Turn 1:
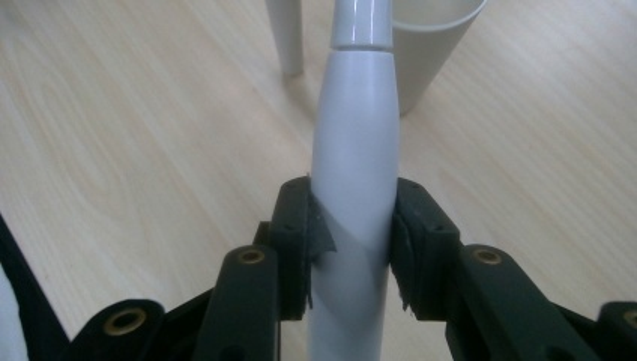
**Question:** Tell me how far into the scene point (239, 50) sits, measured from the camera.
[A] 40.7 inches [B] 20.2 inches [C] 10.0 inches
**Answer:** [C] 10.0 inches

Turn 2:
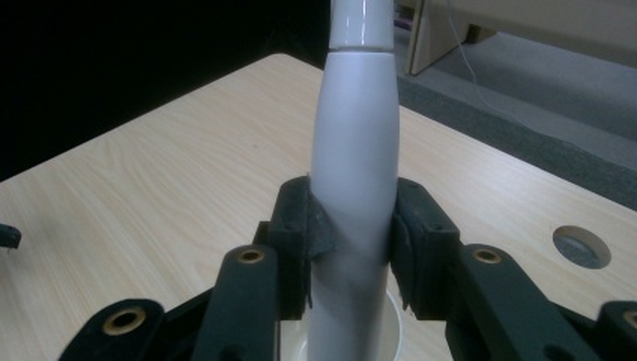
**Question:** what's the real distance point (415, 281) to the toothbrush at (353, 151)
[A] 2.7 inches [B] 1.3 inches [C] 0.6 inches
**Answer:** [B] 1.3 inches

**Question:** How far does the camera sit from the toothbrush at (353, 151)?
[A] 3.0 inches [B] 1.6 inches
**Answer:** [A] 3.0 inches

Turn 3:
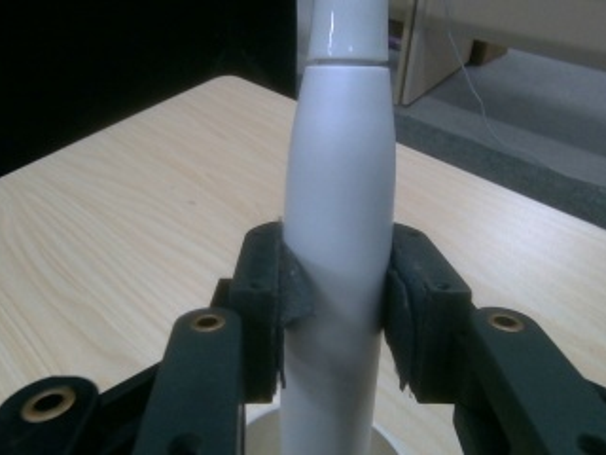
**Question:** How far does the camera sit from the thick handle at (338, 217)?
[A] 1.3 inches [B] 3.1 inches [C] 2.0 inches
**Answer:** [B] 3.1 inches

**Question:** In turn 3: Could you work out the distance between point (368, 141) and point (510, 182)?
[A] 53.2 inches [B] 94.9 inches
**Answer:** [A] 53.2 inches

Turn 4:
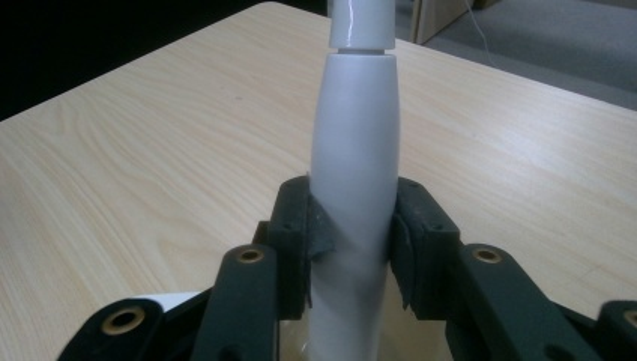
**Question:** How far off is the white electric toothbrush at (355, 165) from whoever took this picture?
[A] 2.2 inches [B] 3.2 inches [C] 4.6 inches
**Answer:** [B] 3.2 inches

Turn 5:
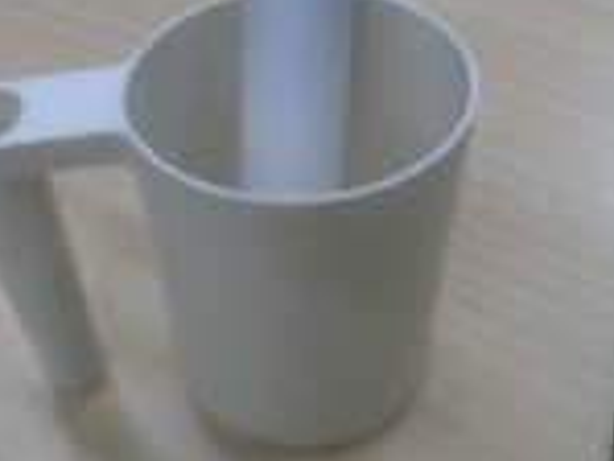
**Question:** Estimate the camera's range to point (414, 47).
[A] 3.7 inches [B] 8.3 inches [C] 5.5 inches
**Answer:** [B] 8.3 inches

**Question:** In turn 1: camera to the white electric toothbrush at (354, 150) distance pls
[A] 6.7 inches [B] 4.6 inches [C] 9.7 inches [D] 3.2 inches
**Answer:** [D] 3.2 inches

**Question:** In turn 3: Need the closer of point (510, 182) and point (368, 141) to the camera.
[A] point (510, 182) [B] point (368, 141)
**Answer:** [B] point (368, 141)

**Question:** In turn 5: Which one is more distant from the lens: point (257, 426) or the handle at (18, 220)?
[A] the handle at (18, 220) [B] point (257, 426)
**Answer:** [B] point (257, 426)

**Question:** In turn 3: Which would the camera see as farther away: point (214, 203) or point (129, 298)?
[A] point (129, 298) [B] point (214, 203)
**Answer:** [B] point (214, 203)

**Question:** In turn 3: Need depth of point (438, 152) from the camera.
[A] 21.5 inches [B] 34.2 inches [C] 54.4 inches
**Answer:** [C] 54.4 inches

